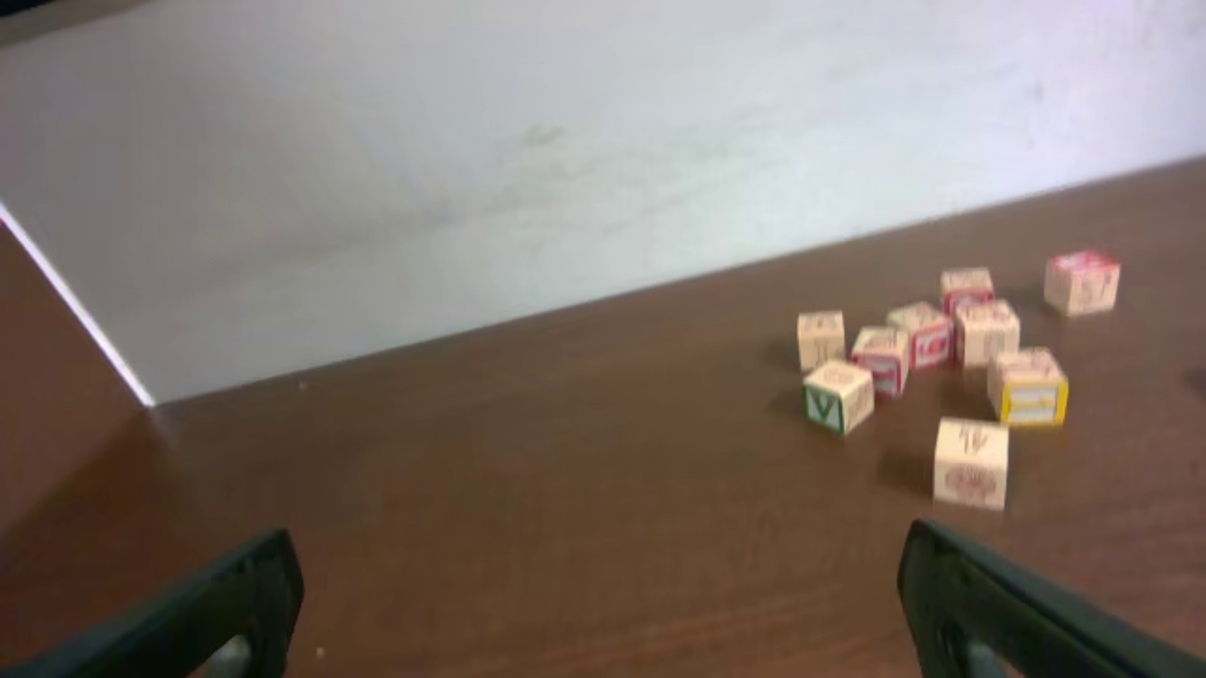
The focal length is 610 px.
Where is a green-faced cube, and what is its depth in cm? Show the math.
Position in the image: (839, 392)
Endpoints: (805, 378), (871, 411)
Size in pixels = √((871 - 805)² + (411 - 378)²) = 74 px
Real size ≈ 4.5 cm
Distance from the camera = focal length · real size / size in pixels = 610 · 4.5 / 74 = 37.1 cm
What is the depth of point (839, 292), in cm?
52.8
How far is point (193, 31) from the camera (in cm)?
51.3
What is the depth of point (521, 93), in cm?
54.4
